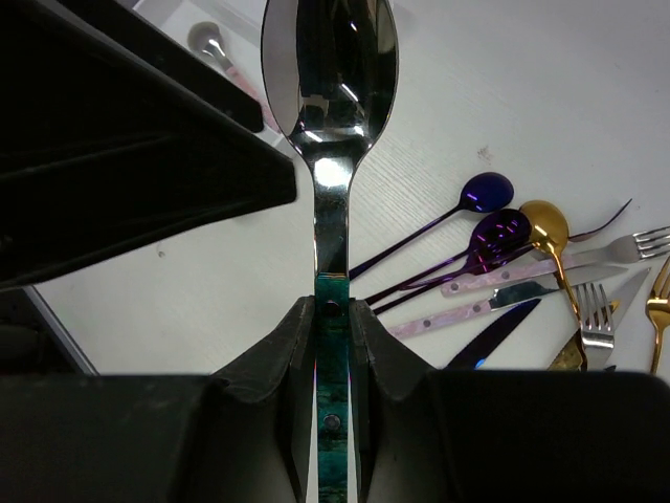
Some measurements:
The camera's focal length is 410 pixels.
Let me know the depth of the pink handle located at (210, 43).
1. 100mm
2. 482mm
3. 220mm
2
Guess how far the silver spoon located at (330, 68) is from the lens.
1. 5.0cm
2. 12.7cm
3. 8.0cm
2
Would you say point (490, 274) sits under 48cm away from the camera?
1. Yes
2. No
1
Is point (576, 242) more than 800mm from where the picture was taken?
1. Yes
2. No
2
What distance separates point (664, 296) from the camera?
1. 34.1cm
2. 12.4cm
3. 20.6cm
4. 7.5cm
1
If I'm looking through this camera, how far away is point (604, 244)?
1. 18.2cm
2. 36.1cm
2
